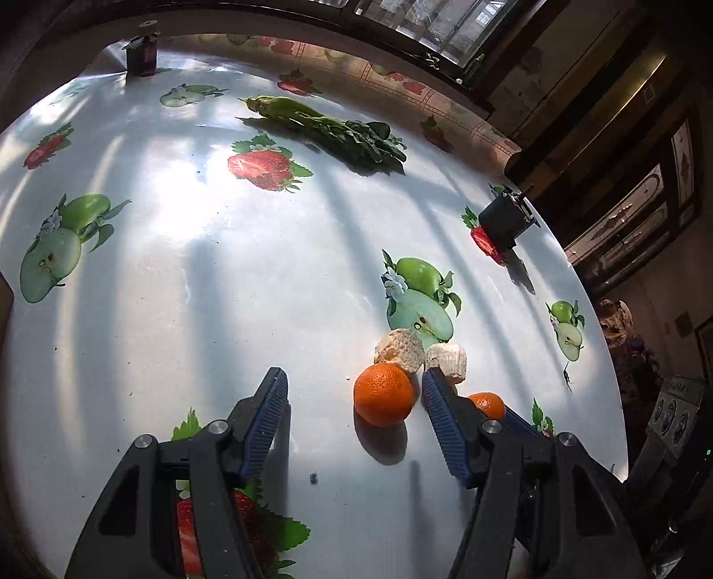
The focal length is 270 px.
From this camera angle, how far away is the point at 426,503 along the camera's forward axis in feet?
0.401

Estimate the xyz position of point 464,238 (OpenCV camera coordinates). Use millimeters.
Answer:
(119, -68, 279)

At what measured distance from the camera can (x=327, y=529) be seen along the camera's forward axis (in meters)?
0.097

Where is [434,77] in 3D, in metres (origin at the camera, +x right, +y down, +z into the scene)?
(0.322, -0.908, 0.806)

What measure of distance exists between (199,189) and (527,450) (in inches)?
8.90

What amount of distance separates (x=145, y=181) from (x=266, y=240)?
0.112 meters

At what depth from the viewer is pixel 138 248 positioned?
12.2 centimetres

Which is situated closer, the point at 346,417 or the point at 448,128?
the point at 346,417

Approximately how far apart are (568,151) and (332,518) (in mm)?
1409

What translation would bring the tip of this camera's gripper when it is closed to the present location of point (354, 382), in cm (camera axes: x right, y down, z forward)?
(-0.1, 1.0, 1.4)

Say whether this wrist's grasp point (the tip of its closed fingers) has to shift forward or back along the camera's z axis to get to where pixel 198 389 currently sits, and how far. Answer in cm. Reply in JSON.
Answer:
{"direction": "back", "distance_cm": 2.3}

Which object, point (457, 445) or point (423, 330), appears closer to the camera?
point (457, 445)

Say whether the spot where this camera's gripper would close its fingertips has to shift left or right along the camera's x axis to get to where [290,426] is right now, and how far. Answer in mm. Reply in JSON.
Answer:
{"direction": "left", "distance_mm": 31}

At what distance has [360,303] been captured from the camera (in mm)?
172

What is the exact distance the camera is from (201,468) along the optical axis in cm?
5.4

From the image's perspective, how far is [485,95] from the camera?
0.868 m

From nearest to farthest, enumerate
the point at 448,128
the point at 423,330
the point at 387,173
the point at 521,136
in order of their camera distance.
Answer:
the point at 423,330 → the point at 387,173 → the point at 448,128 → the point at 521,136

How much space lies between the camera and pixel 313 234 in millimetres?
184

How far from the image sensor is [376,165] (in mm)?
276

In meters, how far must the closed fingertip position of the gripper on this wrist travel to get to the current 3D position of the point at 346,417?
0.027

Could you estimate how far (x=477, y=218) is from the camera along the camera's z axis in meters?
0.326

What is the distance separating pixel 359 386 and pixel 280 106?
27.5 centimetres

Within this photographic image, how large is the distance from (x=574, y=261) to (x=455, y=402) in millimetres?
3110

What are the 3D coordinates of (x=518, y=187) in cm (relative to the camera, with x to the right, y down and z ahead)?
(79.1, -54.7, 107.5)

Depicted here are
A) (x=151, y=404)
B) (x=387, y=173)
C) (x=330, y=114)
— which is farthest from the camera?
(x=330, y=114)

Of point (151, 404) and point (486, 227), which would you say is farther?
point (486, 227)

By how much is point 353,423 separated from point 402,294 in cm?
9.8
